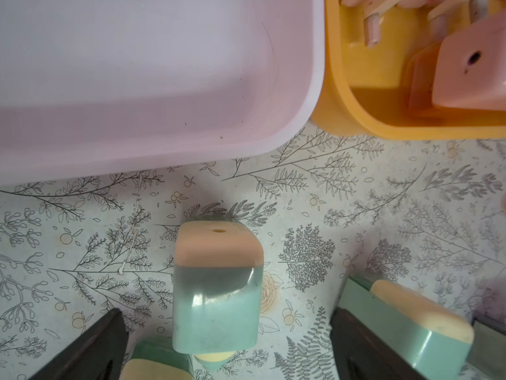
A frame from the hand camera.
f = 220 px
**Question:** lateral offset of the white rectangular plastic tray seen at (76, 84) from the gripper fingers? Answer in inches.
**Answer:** Left by 4.8 in.

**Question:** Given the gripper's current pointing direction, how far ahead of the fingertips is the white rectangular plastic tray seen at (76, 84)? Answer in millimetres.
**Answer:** 126 mm.

